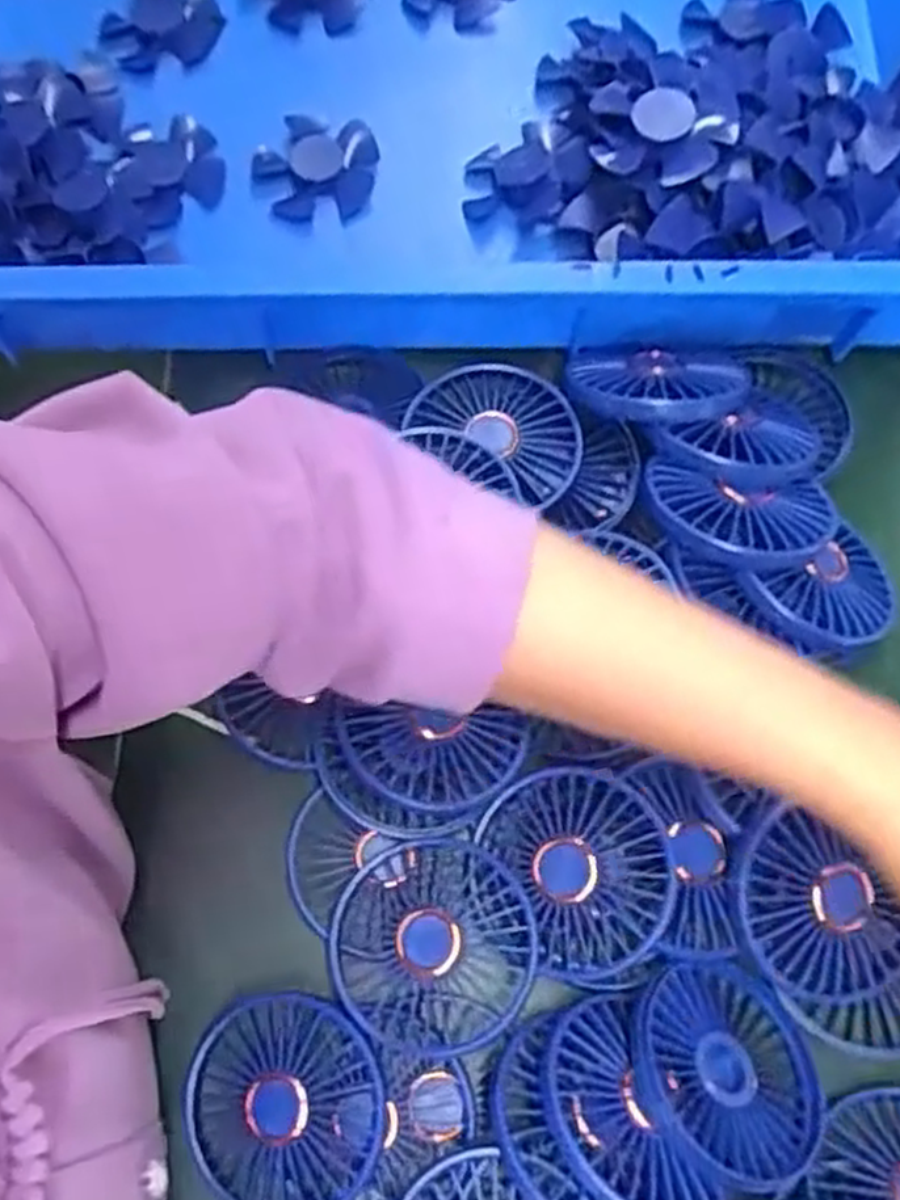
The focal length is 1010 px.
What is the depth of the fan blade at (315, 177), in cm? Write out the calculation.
Endpoints: (250, 170), (378, 170)
Physical span ~ 7.3 cm
Span in pixels = 378 - 250 = 128 px
Distance = focal length * physical span / span in pixels = 1010 * 7.3 / 128 = 57.6 cm
